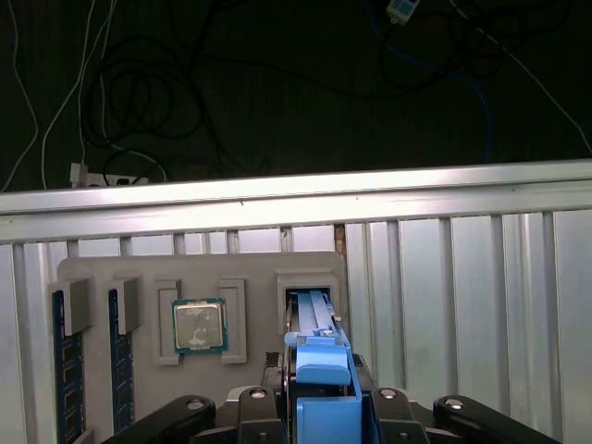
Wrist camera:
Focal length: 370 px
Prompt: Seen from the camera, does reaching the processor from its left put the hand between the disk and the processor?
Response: no

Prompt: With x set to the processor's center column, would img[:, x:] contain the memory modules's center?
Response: no

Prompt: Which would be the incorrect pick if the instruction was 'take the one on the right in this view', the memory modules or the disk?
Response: the memory modules

